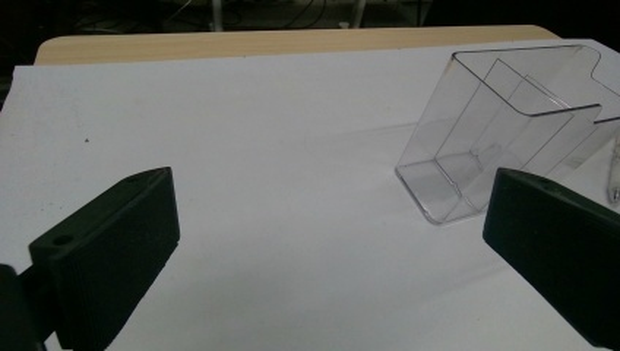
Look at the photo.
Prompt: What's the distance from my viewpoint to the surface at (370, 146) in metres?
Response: About 0.277 meters.

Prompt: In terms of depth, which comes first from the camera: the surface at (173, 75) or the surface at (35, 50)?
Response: The surface at (173, 75).

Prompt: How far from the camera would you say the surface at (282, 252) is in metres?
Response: About 0.202 meters.

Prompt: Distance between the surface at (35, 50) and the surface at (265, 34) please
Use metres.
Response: About 1.181 meters.

